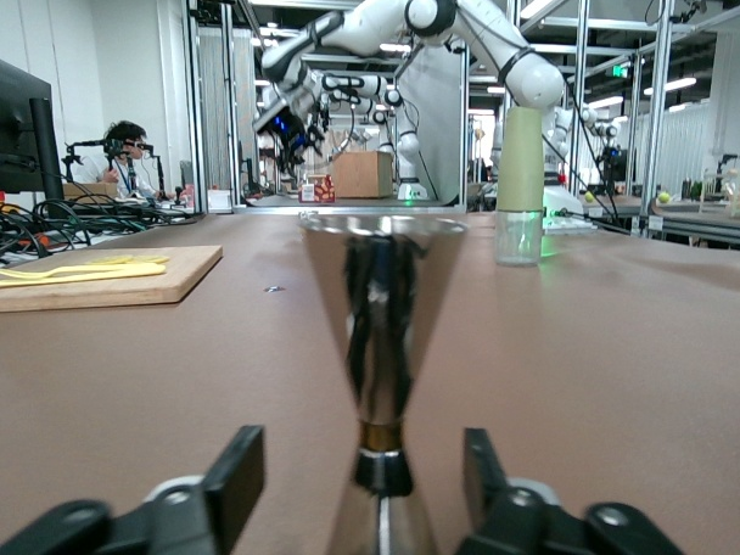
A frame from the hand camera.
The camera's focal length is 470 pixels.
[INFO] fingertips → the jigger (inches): 3
